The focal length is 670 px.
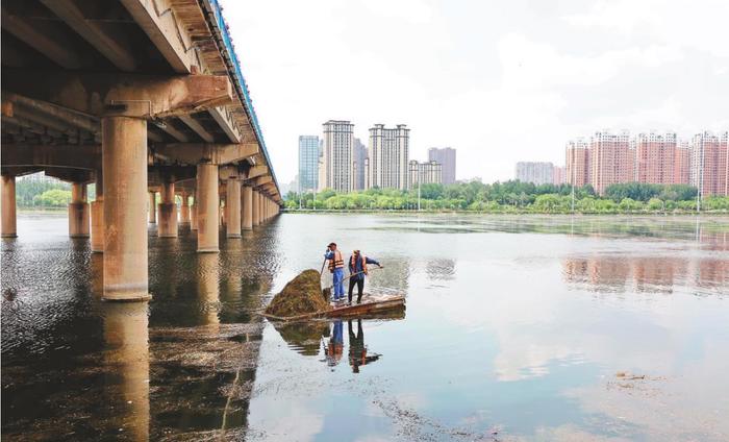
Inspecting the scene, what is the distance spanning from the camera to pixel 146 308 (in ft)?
60.4

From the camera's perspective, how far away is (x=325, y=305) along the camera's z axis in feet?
55.9

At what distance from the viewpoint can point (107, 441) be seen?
8.21m

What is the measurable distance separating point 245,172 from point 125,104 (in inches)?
1557

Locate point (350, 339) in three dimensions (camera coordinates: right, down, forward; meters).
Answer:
(-0.30, 2.56, 14.56)

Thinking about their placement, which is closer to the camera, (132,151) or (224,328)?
(224,328)

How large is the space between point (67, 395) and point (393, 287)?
48.5 ft

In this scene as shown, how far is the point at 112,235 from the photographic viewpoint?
1928 centimetres

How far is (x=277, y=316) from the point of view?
55.1ft

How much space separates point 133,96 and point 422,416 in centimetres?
1346

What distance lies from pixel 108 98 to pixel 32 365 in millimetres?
9138

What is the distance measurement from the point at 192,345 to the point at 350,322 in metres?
4.25

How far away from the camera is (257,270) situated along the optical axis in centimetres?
2898

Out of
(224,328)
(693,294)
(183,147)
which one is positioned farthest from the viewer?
(183,147)

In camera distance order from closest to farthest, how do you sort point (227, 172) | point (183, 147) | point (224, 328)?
point (224, 328)
point (183, 147)
point (227, 172)

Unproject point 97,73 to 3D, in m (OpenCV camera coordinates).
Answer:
(-7.44, -4.10, 18.73)

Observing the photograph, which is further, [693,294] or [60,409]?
[693,294]

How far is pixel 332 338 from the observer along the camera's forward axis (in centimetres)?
1457

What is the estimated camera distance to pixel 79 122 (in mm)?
27812

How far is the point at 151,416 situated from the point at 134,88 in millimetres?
12221

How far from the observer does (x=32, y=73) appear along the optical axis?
1819 cm

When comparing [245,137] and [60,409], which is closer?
[60,409]

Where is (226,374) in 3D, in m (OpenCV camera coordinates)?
(-2.34, 2.60, 11.40)
